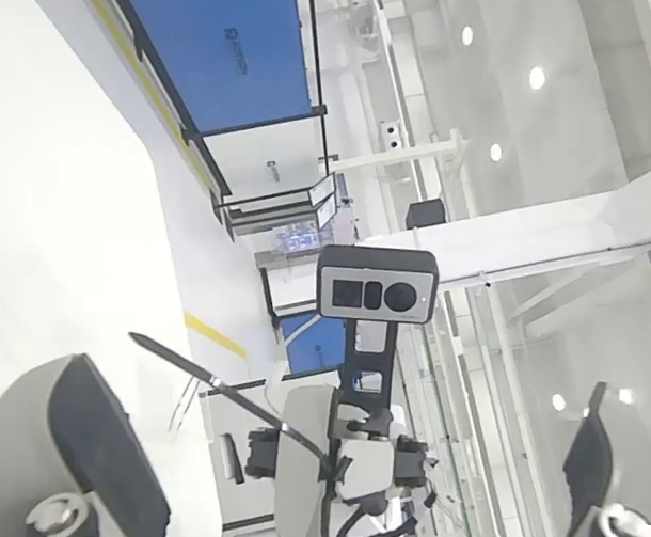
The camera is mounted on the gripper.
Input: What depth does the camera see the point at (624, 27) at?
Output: roughly 3.30 m
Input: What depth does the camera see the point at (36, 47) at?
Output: roughly 0.50 m
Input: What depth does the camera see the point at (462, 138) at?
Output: roughly 5.49 m
